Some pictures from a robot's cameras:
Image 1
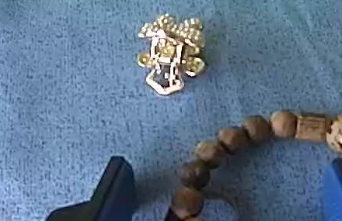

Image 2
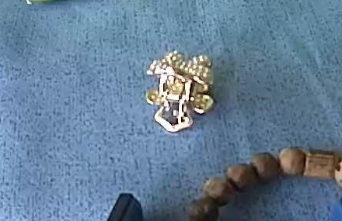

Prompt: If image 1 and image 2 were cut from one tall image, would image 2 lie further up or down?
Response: up

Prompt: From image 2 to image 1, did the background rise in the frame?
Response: yes

